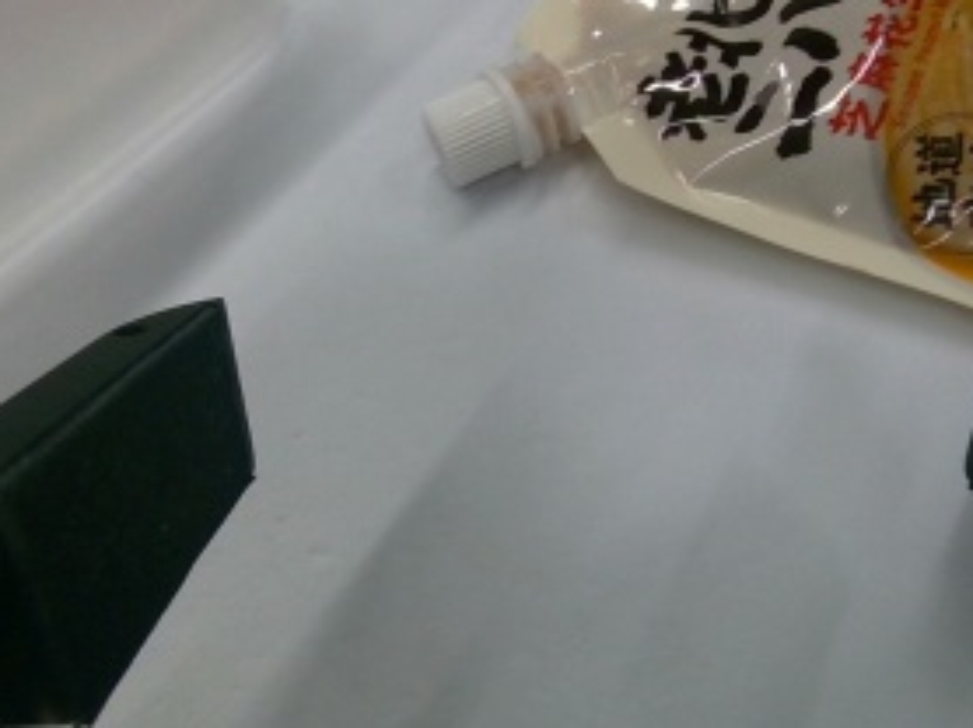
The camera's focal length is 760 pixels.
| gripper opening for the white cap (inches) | 0.7 |
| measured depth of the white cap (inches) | 5.7 |
